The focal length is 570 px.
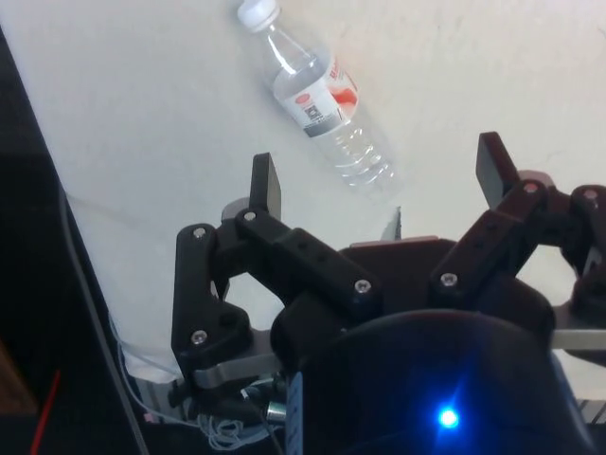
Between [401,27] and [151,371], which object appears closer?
[401,27]

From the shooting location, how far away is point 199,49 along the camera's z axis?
52.8 centimetres

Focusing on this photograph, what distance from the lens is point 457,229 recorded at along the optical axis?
2.240 ft

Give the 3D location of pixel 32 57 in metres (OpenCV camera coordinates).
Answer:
(-0.251, -0.166, 0.535)

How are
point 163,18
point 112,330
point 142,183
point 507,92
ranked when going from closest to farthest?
1. point 163,18
2. point 507,92
3. point 142,183
4. point 112,330

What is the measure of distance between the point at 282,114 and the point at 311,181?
90 millimetres

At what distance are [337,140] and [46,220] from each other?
86.7cm

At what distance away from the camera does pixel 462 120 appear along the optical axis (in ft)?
1.902

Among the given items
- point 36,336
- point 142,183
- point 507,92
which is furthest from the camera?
point 36,336

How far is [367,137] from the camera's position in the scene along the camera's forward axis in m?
0.526

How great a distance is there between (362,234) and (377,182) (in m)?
0.140

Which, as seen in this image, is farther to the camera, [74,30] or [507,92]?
[507,92]

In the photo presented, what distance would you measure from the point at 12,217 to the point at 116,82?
30.71 inches

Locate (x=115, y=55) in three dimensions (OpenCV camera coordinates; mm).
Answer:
(-173, -167, 533)

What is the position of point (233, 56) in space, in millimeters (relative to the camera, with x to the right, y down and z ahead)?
(-66, -167, 532)

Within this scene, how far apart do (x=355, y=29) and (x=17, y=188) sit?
0.961m

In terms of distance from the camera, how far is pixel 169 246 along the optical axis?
2.325 feet

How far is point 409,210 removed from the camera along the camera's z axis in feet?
2.177

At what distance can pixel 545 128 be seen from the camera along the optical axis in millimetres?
586

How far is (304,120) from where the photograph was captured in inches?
19.91

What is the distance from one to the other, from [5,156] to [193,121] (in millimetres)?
852

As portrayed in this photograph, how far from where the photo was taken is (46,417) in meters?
1.074

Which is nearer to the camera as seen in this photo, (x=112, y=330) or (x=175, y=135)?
(x=175, y=135)
